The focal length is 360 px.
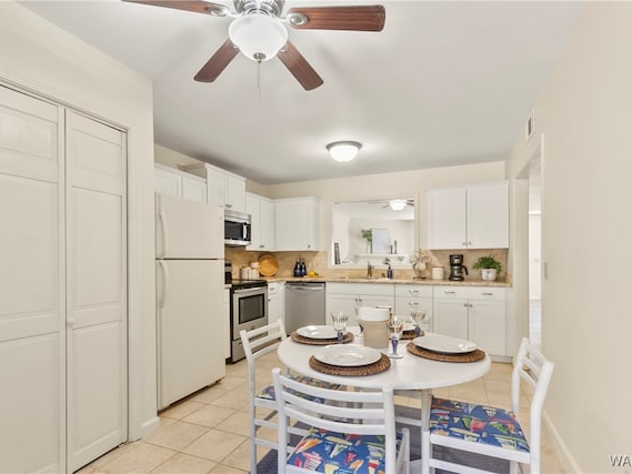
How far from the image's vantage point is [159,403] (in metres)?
2.68

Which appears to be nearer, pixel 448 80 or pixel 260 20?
pixel 260 20

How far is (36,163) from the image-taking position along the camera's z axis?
1.81 metres

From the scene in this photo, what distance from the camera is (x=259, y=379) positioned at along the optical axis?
3500 mm

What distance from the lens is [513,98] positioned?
278cm

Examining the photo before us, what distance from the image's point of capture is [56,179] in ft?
6.24

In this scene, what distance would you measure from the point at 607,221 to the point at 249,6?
183 centimetres

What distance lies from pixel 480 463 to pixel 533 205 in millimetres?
5944

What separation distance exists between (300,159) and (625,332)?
361cm

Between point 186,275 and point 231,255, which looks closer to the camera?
point 186,275

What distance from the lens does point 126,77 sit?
2.28m

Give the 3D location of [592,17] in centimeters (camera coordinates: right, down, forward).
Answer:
(129, -102, 171)

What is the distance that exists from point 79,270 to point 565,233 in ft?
9.14

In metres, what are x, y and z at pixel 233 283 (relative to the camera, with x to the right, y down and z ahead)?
(-0.95, 0.54, 4.09)

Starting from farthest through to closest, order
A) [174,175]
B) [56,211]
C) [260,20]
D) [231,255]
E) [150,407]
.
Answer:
[231,255] > [174,175] > [150,407] > [56,211] > [260,20]

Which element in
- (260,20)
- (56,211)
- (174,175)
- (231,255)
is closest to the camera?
(260,20)

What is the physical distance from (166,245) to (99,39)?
1385 millimetres

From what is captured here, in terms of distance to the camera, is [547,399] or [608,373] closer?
[608,373]

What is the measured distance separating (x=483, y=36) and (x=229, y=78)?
1559 mm

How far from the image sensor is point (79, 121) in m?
2.04

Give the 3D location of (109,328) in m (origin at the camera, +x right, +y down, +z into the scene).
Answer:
(-1.29, 0.57, 2.19)

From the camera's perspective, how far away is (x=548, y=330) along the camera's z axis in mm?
2485

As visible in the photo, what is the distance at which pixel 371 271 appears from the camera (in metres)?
5.30
